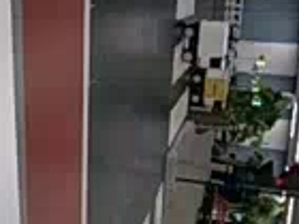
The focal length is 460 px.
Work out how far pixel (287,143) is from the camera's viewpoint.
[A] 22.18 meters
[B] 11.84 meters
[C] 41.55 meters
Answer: [B] 11.84 meters
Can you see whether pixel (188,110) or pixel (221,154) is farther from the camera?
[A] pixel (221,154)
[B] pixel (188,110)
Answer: [A] pixel (221,154)
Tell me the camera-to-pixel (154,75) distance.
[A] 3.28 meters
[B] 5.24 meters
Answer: [B] 5.24 meters
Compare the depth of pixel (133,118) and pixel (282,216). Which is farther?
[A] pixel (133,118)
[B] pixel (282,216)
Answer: [B] pixel (282,216)
